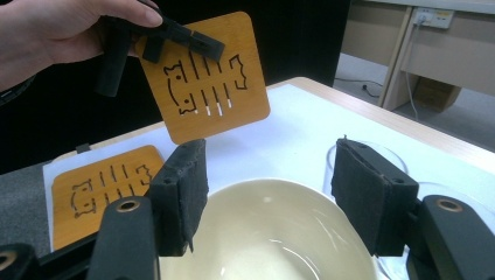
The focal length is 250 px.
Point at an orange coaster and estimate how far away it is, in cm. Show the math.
Location: (208, 91)
Edges: (155, 94), (259, 61)
Size in the image = sqrt((259 - 155)^2 + (94 - 61)^2) = 109 px
Physical size ≈ 13.9 cm
Distance from the camera = focal length * physical size / size in the image = 250 * 13.9 / 109 = 31.9 cm
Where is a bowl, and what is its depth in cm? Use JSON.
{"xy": [276, 233], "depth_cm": 19.5}
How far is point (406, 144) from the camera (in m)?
0.40
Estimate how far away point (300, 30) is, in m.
1.33
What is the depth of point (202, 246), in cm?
17.7
